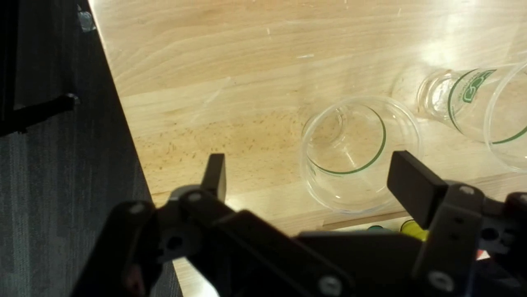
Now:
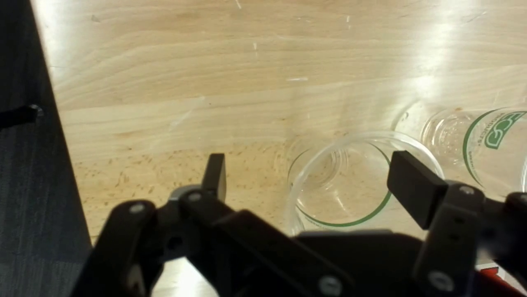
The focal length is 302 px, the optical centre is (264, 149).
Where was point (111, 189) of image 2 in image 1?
[163, 156]
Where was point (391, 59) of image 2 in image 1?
[386, 32]
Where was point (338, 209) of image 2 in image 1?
[347, 163]
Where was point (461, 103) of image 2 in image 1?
[452, 65]
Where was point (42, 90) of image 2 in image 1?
[76, 80]
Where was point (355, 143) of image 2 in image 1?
[358, 106]
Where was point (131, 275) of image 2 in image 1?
on the gripper
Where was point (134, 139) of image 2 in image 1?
[177, 116]
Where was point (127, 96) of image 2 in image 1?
[169, 82]
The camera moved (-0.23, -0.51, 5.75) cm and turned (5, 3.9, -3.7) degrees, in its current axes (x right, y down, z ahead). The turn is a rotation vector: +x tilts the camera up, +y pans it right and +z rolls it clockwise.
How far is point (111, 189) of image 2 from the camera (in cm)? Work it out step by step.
Match in image 1: (163, 156)
Lens distortion: small
Without the rotation = (163, 156) rotated by (-5, -3.9, 3.7) degrees = (138, 176)
Parallax in x = 138 − 111 = 27 px
Pixels from centre = 138 − 264 = -126 px
Depth = (focal length × move right − pixels from centre × move ahead) ÷ parallax = (302 × (-0.23) − (-126) × 5.75) ÷ 27 = (-69.46 − (-724.5)) ÷ 27 = 655.04 ÷ 27 = 24.3 cm
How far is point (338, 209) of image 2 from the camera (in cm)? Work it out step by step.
Match in image 1: (347, 163)
Lens distortion: small
Without the rotation = (347, 163) rotated by (-5, -3.9, 3.7) degrees = (324, 194)
Parallax in y = 194 − 209 = -15 px
Pixels from centre = 194 − 149 = 45 px
Depth = (focal length × move down − pixels from centre × move ahead) ÷ parallax = (302 × (-0.51) − 45 × 5.75) ÷ (-15) = (-154.02 − 258.75) ÷ (-15) = -412.77 ÷ (-15) = 27.5 cm
